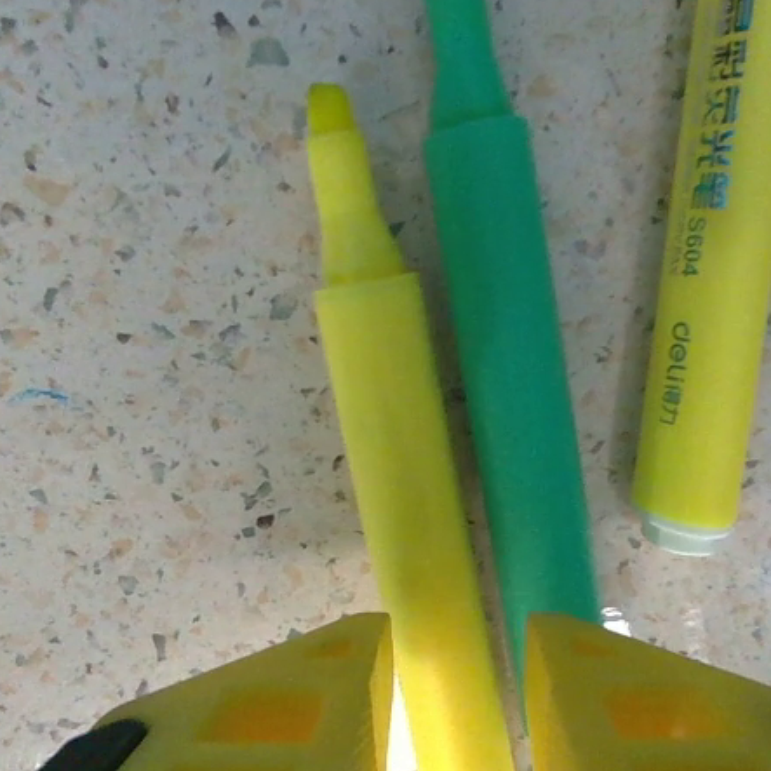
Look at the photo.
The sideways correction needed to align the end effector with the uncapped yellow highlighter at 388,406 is one centimetre left.
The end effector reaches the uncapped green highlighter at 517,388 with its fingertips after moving one centimetre right, three centimetres up and two centimetres forward.
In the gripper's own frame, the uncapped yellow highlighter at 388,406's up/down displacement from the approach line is three centimetres up.
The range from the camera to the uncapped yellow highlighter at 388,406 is nine centimetres.
